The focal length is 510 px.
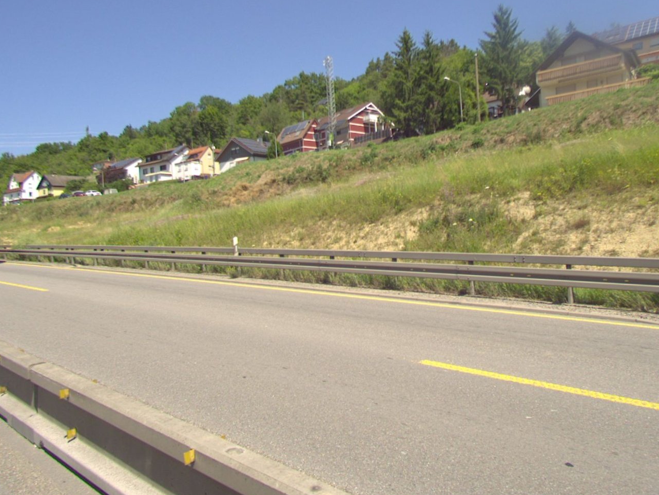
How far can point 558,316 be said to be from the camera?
320 inches

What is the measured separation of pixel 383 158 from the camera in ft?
152

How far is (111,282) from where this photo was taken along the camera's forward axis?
15.9m

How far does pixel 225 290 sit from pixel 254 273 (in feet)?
8.18

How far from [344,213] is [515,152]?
1891cm

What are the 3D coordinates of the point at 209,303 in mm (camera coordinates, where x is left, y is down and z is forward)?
(2462, 1120, 10794)

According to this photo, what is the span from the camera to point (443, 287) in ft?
36.4

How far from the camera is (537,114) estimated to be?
37.2 metres

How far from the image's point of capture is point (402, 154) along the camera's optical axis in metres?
45.9

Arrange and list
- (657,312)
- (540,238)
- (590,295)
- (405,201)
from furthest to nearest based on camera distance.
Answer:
1. (405,201)
2. (540,238)
3. (590,295)
4. (657,312)

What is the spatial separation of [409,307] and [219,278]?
8.02 metres

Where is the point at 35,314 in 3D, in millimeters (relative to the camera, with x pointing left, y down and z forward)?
(5396, 1194, 9763)

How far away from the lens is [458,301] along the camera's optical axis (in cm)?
968

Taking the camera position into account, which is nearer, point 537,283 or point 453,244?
point 537,283

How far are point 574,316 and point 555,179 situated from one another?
28.8ft

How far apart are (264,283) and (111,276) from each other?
7.14 meters

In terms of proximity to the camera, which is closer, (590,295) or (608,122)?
(590,295)

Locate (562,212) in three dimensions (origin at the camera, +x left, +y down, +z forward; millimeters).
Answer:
(-6734, -989, 14447)

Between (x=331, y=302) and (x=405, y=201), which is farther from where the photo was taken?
(x=405, y=201)

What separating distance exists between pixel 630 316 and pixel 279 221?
54.9ft

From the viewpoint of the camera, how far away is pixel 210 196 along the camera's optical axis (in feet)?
184

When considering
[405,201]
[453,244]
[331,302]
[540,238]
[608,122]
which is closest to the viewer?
[331,302]

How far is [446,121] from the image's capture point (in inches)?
2267
